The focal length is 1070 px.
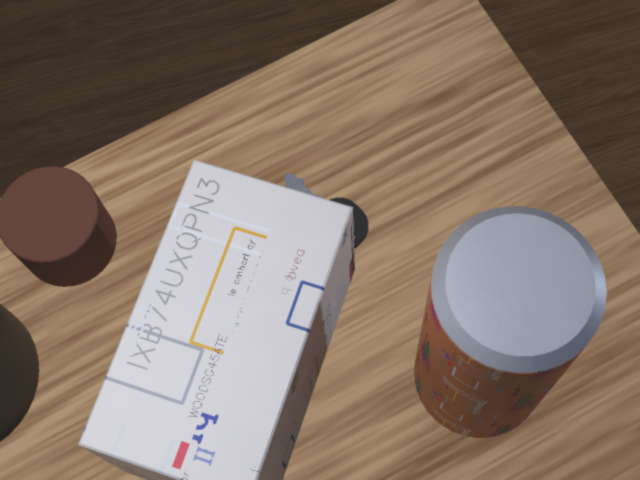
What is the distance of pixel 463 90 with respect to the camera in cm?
49.2

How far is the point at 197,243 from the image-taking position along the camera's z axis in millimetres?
390

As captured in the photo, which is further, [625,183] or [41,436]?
[625,183]

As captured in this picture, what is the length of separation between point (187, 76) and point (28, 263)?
1361mm

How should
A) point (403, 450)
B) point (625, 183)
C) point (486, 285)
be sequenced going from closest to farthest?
point (486, 285)
point (403, 450)
point (625, 183)

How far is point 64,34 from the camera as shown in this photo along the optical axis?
5.922 ft

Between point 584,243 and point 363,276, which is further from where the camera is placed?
point 363,276

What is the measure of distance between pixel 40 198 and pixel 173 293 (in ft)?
0.309

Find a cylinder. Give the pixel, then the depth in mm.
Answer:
[57,226], 439 mm

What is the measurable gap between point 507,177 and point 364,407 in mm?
122

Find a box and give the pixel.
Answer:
(226, 333)

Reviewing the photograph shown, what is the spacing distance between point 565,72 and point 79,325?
1.411 metres

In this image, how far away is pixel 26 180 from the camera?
0.447m

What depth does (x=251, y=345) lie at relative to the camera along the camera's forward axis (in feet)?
1.236

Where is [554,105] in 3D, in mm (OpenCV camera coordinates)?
(379, -217, 1724)

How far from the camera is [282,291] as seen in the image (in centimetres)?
38.3

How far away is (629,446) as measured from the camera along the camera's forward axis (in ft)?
1.430

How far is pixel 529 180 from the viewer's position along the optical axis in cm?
47.6

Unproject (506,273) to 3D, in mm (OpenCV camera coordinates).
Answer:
(56, 10, 323)
